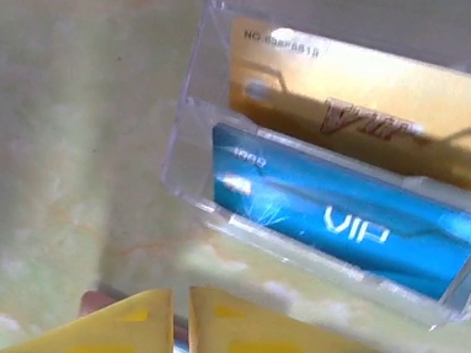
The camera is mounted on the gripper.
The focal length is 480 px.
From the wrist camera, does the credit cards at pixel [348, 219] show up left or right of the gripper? right
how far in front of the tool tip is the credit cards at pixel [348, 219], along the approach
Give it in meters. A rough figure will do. It's 0.06 m.
